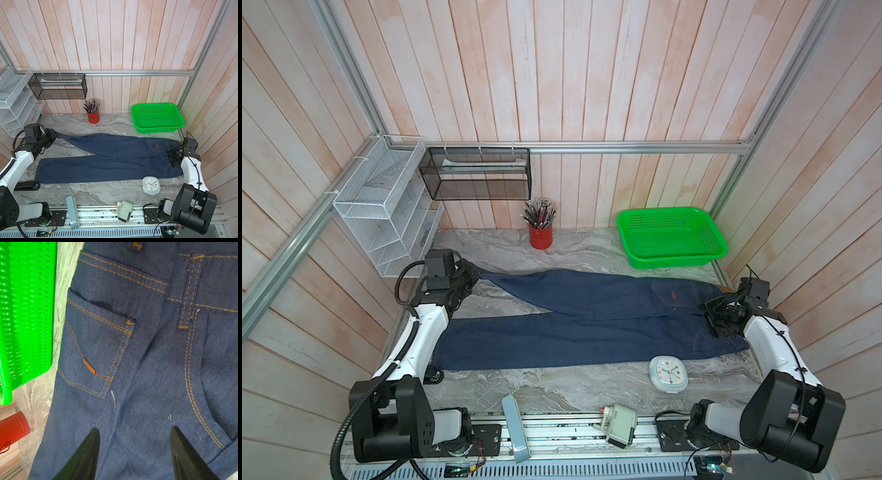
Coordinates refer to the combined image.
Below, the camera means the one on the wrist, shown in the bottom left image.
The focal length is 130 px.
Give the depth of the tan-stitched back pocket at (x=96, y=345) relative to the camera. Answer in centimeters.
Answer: ~18.8 cm
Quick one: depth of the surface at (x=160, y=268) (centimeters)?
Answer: ~12.9 cm
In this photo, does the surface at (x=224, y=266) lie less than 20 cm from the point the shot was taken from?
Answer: yes
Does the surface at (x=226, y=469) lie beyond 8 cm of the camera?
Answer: yes
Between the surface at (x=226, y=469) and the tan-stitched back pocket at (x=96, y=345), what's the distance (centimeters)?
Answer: ~20.9 cm
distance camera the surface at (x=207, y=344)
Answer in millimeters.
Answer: ~121 mm
